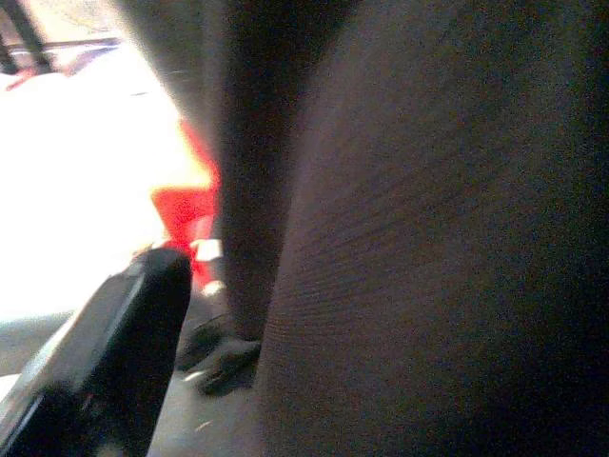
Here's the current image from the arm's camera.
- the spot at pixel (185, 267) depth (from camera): 8 centimetres
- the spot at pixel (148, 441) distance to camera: 7 centimetres
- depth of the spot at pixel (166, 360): 8 centimetres
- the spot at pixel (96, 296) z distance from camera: 7 centimetres
